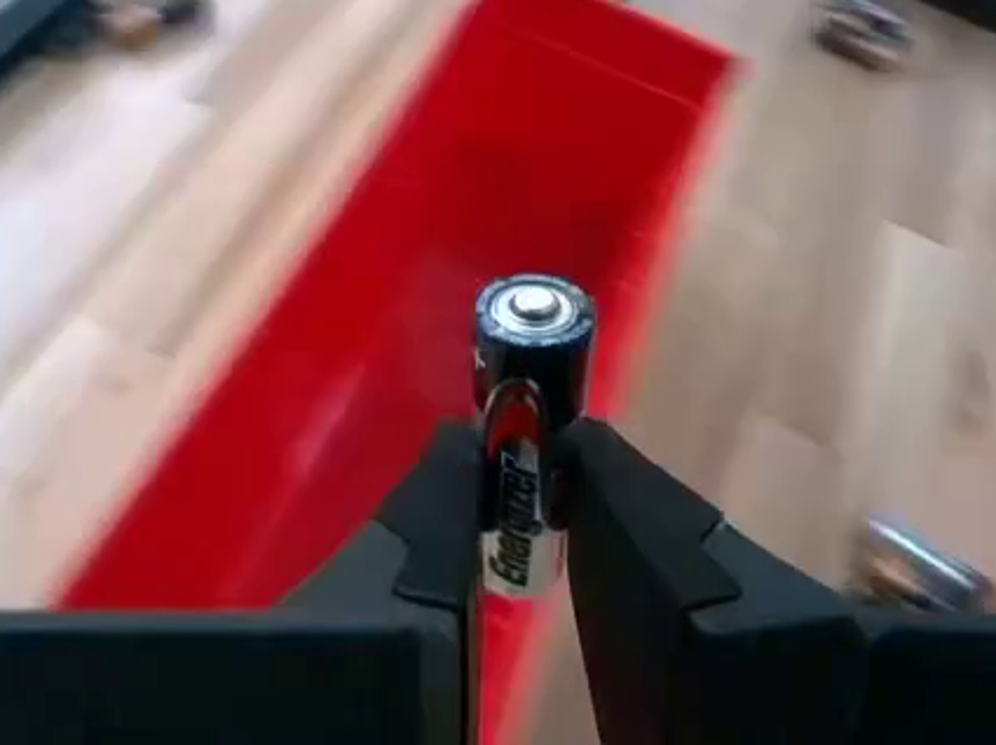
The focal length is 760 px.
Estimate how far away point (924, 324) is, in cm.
36.4
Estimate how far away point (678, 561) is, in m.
0.066
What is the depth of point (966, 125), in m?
0.439
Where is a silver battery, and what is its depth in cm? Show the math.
Position in the image: (908, 577)
Edge pixels: (853, 558), (985, 578)
Apparent span = sqrt((985 - 853)^2 + (578 - 558)^2) = 134 px
Physical span: about 5.1 cm
Distance from the camera = focal length * physical span / apparent span = 760 * 5.1 / 134 = 28.9 cm
